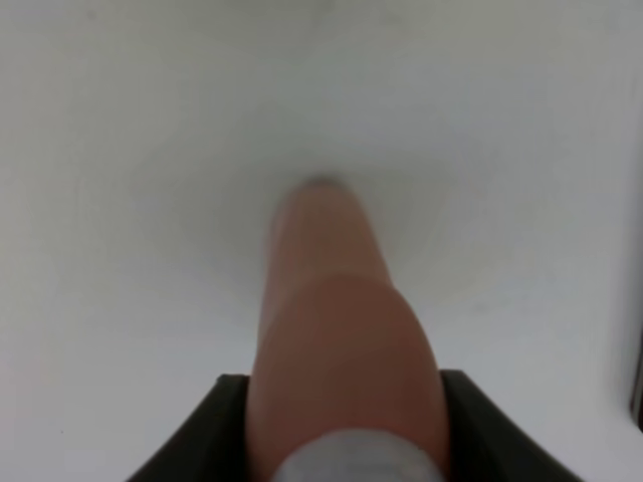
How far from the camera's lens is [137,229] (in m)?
0.152

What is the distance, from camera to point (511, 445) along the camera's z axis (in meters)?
0.090

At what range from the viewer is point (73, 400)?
168 millimetres

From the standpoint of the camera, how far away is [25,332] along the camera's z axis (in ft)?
0.518

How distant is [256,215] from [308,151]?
0.070ft

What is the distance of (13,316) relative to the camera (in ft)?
0.511

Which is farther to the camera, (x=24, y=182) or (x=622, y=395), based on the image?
(x=622, y=395)

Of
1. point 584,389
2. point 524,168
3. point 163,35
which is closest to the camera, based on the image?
point 163,35

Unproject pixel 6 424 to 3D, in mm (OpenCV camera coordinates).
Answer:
(-86, 48, 165)

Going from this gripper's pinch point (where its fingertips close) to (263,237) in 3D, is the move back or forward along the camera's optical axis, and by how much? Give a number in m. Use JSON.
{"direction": "forward", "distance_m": 0.036}

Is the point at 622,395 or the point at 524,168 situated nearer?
the point at 524,168

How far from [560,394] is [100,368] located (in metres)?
0.138

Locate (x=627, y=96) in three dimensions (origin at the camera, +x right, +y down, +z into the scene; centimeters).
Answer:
(8.0, -3.9, 16.3)

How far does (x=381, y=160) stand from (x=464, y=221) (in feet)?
0.097

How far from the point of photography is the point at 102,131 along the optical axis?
0.143 m

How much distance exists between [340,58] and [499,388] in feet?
0.365

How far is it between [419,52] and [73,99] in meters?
0.081

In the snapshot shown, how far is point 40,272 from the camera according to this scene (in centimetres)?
15.3

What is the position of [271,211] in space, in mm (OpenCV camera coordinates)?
(-14, -9, 157)

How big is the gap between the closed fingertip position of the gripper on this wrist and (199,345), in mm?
57

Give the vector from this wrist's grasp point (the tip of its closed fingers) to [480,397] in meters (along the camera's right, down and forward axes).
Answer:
(0.023, -0.004, -0.017)

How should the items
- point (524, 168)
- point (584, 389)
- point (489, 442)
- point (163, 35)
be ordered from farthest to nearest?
point (584, 389) → point (524, 168) → point (163, 35) → point (489, 442)

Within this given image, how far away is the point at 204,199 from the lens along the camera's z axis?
0.499 ft

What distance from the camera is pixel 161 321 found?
16.2cm

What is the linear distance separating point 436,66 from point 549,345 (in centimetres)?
9.3

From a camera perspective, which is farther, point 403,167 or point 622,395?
point 622,395

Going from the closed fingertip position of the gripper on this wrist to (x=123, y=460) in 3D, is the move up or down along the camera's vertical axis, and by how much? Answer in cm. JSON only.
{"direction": "down", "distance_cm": 3.2}
